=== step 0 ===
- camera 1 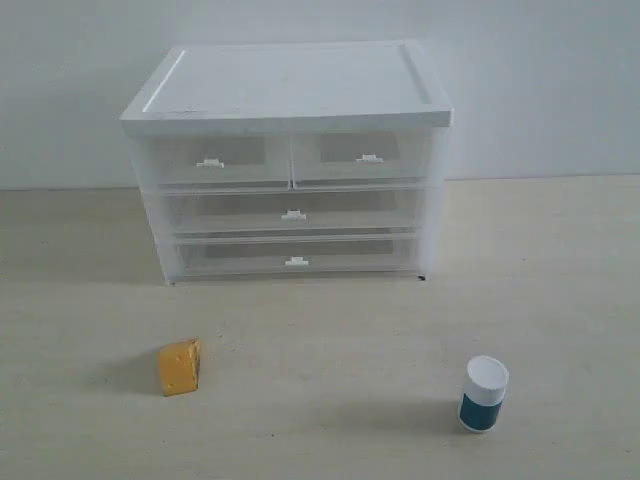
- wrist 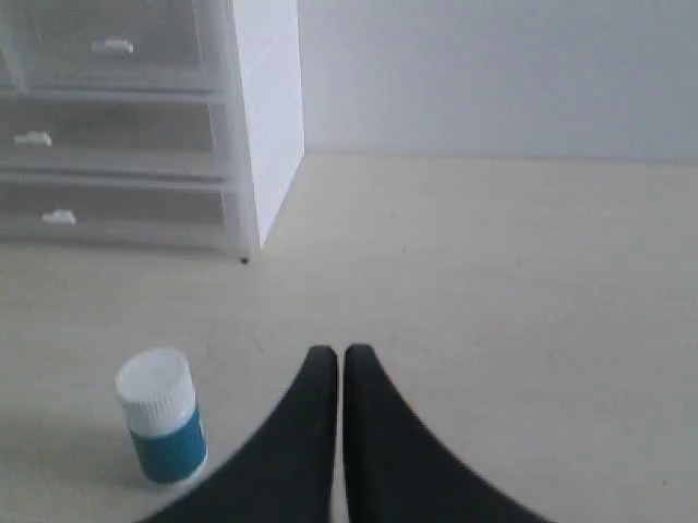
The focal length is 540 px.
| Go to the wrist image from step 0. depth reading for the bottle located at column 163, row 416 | 27.3 centimeters |
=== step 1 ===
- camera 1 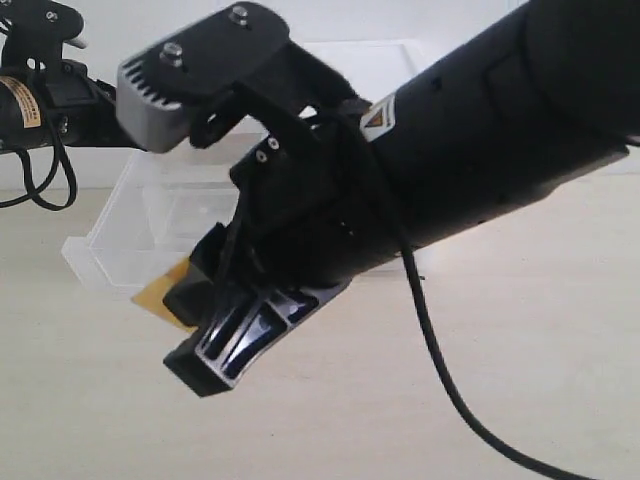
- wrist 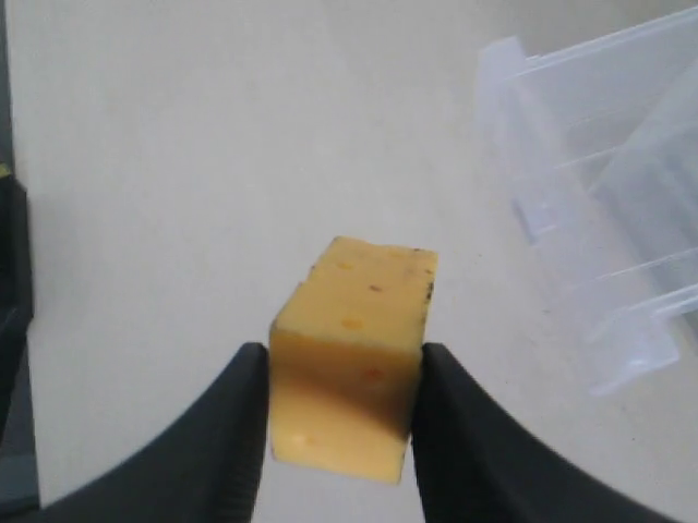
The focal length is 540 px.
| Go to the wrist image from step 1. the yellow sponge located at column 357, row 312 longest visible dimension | 6.2 centimeters |
